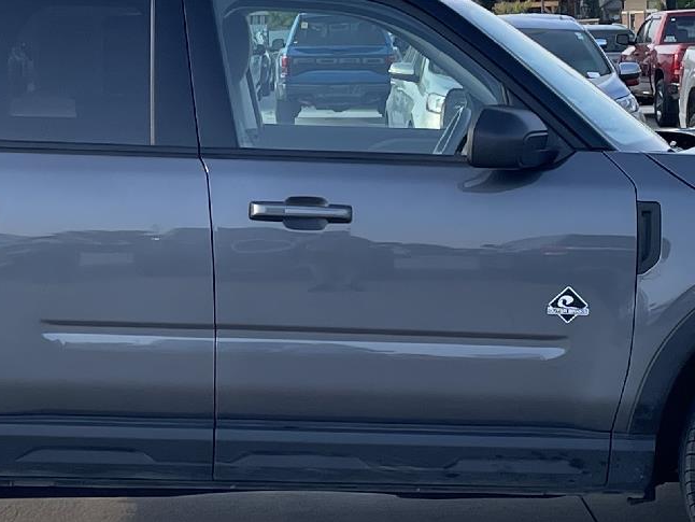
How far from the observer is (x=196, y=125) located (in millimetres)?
5164

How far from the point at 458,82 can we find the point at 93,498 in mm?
2196

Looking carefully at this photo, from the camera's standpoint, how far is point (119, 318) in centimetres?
509

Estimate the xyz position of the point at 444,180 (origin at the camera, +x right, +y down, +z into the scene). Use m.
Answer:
(0.28, -0.23, 5.08)

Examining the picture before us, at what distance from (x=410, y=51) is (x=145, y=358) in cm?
120

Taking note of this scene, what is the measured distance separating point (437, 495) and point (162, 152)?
130 centimetres

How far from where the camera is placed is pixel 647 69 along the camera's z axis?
3233 cm

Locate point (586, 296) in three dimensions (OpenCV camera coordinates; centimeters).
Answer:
(68, 10, 505)

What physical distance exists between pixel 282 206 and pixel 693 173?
3.92ft

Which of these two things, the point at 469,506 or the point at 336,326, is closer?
the point at 336,326

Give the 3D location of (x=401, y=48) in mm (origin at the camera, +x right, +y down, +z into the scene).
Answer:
(161, -631, 5262)

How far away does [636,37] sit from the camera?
38548mm

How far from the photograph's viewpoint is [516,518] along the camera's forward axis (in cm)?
617

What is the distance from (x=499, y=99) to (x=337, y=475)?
120 cm

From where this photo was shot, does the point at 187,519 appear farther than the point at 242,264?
Yes

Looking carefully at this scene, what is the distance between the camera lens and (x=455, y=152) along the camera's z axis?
5139 mm

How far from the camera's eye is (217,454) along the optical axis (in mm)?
5158

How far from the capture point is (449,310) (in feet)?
16.5

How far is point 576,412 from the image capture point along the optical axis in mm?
5106

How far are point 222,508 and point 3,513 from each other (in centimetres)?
77
